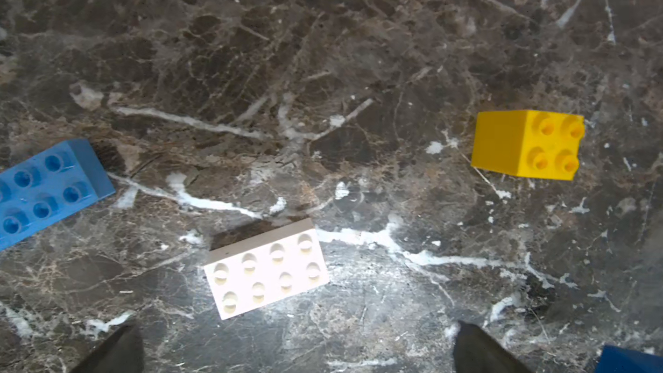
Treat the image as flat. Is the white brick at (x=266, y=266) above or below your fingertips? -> Above.
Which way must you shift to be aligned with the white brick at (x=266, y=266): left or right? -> Left.
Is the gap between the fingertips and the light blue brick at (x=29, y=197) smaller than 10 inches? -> Yes.
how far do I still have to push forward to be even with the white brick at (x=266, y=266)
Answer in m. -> 0.069 meters.
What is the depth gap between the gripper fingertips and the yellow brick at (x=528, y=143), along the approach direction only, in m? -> 0.083 meters.
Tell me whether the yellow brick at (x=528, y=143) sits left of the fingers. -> No.
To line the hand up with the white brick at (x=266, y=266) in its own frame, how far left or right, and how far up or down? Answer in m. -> Left by 0.017 meters and down by 0.036 meters.
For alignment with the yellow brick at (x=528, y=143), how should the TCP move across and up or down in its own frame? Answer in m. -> Right by 0.116 meters and up by 0.027 meters.
